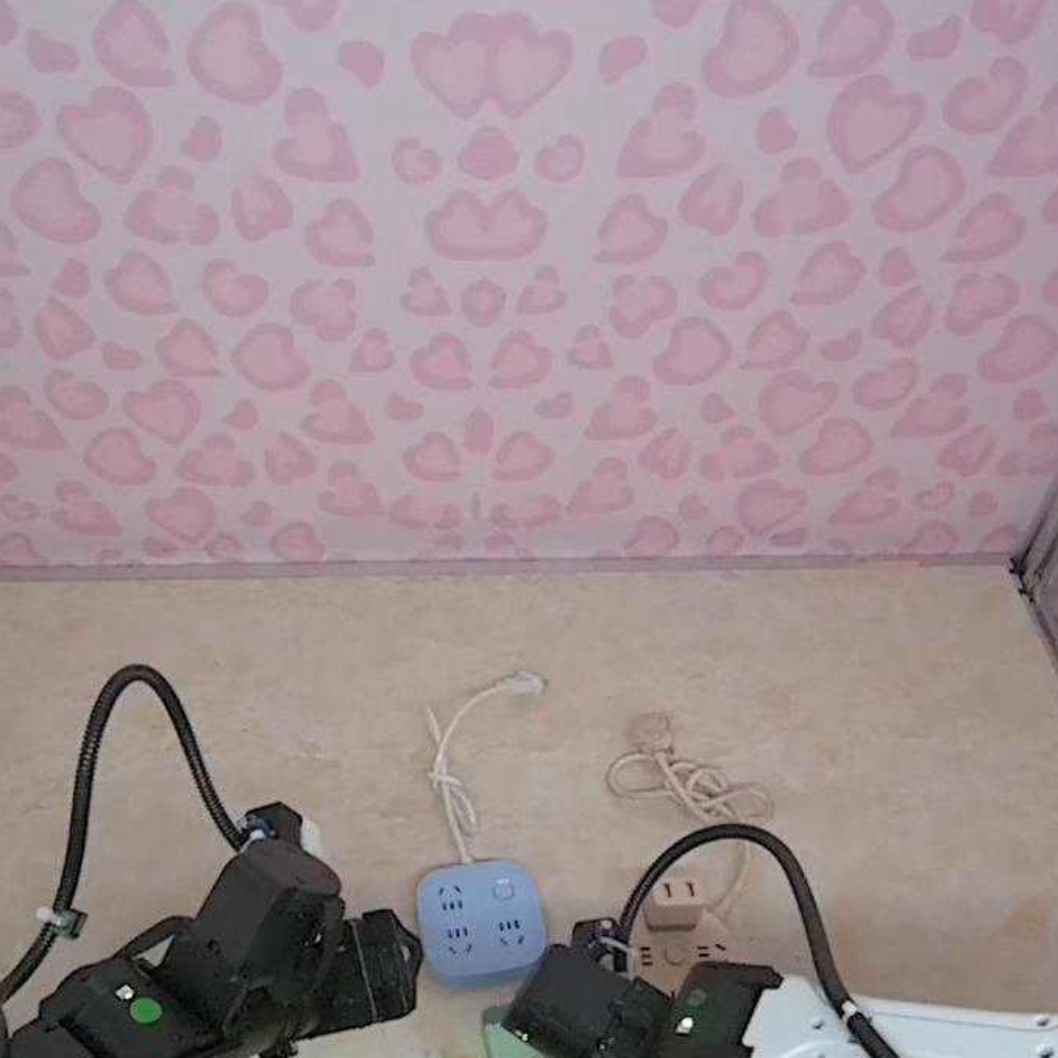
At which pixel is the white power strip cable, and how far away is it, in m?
(521, 684), 1.112 m
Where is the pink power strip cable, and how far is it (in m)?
(645, 751), 1.056 m
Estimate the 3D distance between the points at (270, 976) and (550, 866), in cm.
42.4
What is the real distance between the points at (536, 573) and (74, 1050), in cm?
79.0
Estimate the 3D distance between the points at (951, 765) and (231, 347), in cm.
76.4
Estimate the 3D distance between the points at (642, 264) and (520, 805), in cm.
48.4
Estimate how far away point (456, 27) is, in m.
0.869
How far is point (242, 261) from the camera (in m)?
1.007
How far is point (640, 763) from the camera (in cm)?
106.5
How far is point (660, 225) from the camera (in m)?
0.985
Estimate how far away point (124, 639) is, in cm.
119.5
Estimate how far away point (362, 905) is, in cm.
98.2
